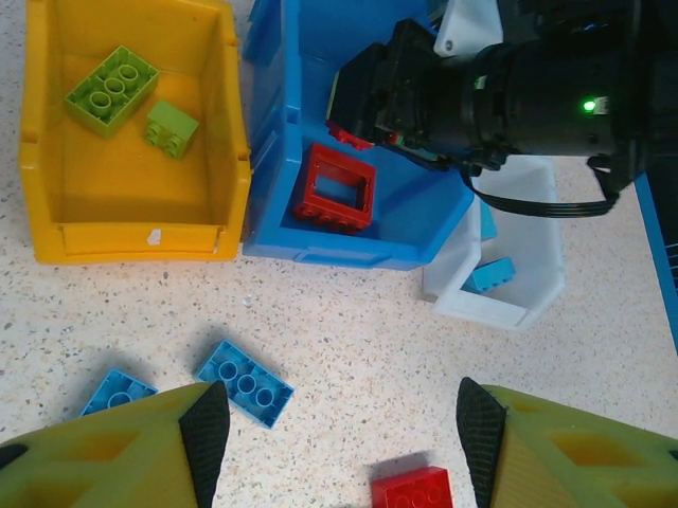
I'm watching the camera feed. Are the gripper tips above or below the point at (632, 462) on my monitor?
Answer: above
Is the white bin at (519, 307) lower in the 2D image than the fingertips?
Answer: no
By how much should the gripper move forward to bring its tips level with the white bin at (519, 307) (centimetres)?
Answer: 27
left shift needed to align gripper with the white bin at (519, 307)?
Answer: no
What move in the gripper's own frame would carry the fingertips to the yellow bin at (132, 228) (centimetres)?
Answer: 13 left, then 3 down, then 16 forward
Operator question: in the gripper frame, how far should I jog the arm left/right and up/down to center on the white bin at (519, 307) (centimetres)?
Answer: 17 right, then 16 down
